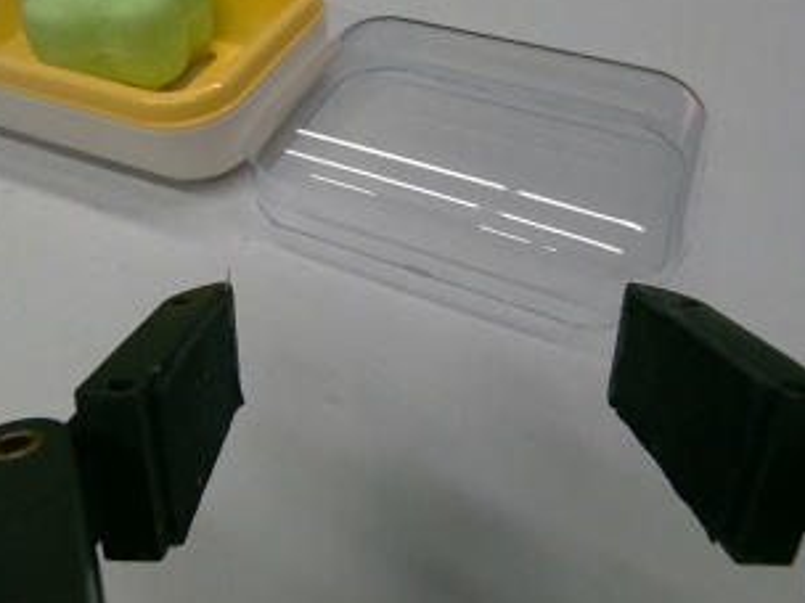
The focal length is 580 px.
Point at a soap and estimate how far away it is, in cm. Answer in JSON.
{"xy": [120, 30], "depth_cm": 18.6}
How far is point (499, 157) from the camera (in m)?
0.198
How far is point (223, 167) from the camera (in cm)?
18.5
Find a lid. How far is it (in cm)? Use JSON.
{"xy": [480, 157], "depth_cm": 19.8}
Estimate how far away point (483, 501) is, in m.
0.130
